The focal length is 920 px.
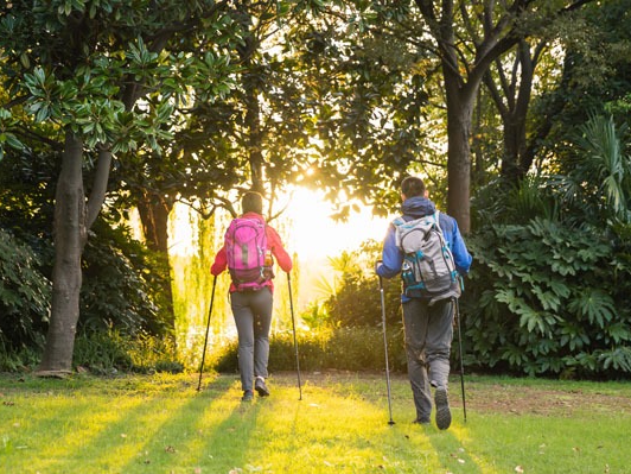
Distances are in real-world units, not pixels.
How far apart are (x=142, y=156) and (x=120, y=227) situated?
142 cm

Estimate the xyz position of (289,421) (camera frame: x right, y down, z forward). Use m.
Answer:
(-0.22, 1.57, 7.82)

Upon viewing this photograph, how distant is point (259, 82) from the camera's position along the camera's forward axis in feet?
46.8

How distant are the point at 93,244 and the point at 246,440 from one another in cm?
965

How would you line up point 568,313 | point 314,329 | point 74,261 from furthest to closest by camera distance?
point 314,329
point 568,313
point 74,261

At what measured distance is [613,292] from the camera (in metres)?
14.2

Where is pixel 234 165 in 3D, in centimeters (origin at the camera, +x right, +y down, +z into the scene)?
(-144, -126, 1624)

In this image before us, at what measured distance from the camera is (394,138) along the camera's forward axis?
14.5 metres

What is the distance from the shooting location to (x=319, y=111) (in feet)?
51.3

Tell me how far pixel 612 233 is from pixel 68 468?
10977mm

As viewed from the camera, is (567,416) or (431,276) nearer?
(431,276)

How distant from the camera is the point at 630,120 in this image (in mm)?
18279

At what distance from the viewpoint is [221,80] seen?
399 inches

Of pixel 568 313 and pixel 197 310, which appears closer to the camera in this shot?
pixel 568 313

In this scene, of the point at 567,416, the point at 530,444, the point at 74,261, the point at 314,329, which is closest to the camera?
the point at 530,444

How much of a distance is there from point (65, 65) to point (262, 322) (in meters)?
4.19

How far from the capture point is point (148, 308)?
16522 mm

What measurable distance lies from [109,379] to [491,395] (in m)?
4.89

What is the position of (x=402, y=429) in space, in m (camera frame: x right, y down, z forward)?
(0.72, 1.59, 7.63)

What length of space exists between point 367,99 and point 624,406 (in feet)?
20.5

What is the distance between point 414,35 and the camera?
1543 centimetres

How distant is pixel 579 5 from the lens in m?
16.3

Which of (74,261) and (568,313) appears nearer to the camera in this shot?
(74,261)
